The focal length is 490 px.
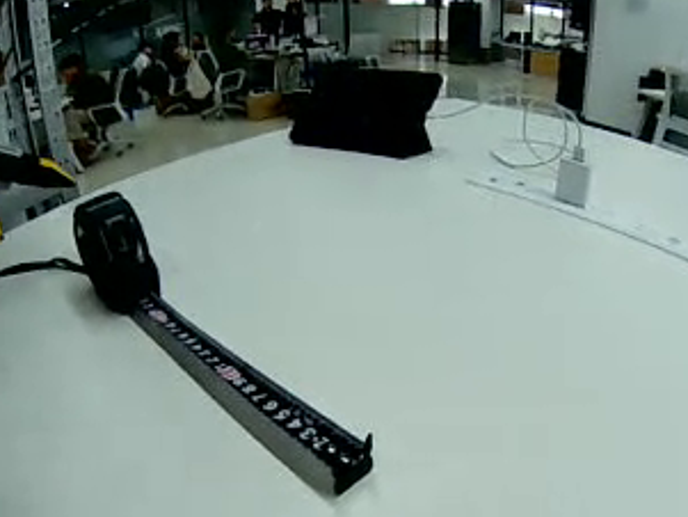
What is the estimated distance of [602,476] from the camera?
0.648ft

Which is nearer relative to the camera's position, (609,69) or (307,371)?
(307,371)

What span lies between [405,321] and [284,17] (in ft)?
19.756

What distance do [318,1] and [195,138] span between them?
2802mm

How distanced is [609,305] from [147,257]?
14.01 inches

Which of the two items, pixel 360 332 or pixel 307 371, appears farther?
pixel 360 332

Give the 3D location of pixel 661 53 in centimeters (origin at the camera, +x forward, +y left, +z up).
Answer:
(417.7, -337.1, 246.4)

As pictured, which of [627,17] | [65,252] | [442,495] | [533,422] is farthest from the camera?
[627,17]

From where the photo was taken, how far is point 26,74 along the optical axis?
1262 millimetres

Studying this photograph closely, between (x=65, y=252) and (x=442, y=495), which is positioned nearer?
(x=442, y=495)

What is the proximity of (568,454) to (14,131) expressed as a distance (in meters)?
1.803

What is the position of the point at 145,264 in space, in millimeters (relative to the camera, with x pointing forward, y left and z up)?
(351, 151, 1)

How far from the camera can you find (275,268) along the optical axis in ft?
1.311

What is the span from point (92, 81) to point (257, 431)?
492.4cm

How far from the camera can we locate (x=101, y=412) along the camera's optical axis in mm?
256

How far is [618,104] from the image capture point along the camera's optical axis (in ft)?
15.256

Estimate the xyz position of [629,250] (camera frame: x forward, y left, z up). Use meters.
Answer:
(0.421, -0.278, 0.020)

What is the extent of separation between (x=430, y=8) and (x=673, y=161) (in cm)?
604.0

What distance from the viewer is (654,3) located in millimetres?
3997

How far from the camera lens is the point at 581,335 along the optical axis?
30.3 cm

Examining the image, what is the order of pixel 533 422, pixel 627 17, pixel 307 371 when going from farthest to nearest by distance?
1. pixel 627 17
2. pixel 307 371
3. pixel 533 422

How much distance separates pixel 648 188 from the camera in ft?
1.982

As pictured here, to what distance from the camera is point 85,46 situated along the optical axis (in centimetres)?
488.0
